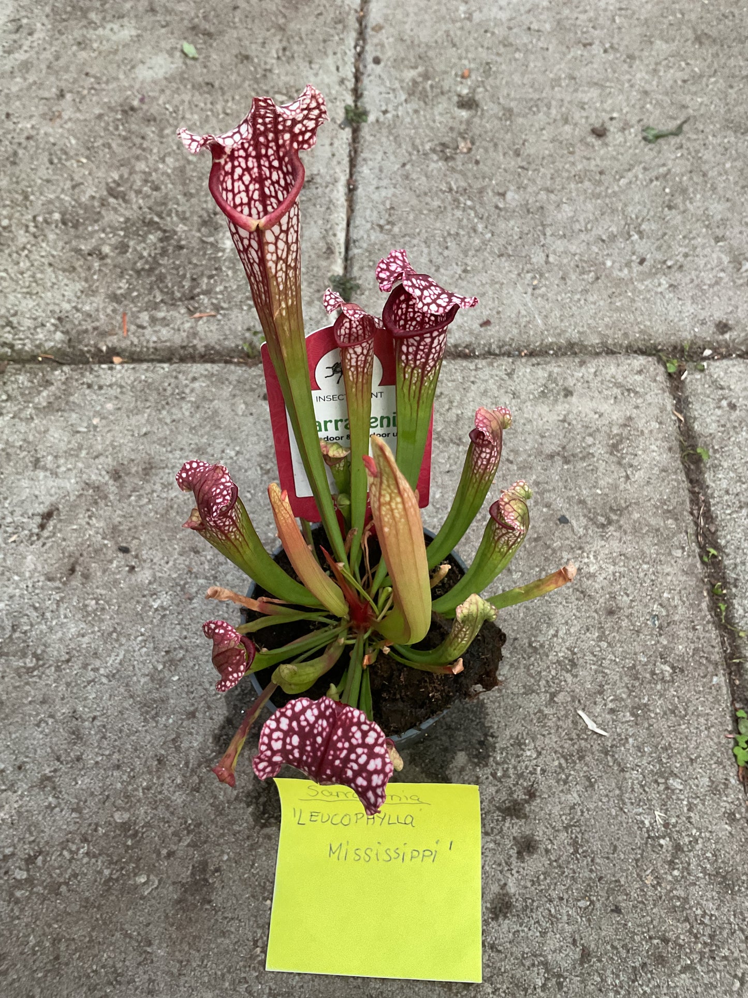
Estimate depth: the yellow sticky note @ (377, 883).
It's 38.7 centimeters away.
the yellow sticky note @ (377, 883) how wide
Approximately 7.8 centimeters.
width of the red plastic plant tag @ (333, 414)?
That'd be about 6.7 centimeters.
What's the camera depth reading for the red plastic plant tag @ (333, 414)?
The camera is 35.8 centimeters from the red plastic plant tag @ (333, 414).
